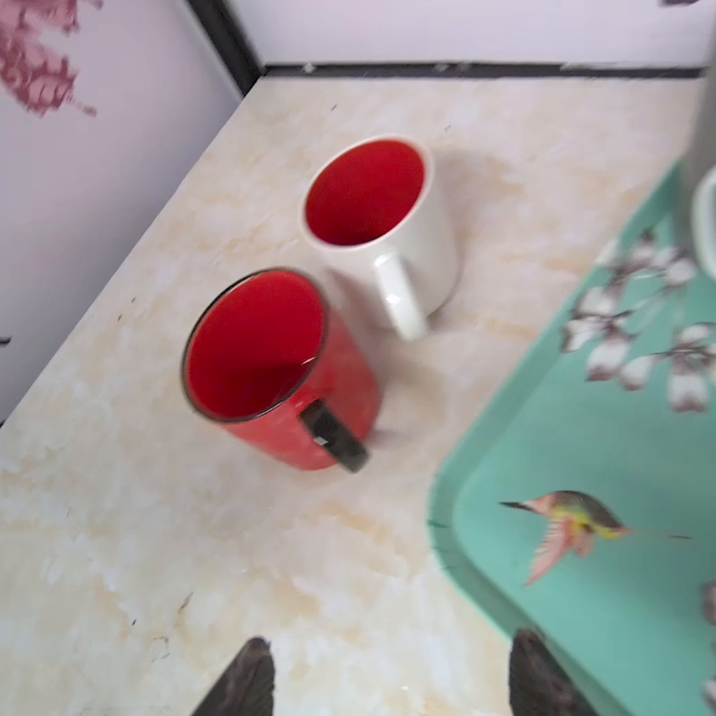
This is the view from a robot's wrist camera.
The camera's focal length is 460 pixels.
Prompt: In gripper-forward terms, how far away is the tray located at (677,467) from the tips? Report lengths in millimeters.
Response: 127 mm

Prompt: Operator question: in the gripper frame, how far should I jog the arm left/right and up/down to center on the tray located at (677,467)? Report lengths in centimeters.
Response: Right by 13.9 cm / down by 4.1 cm

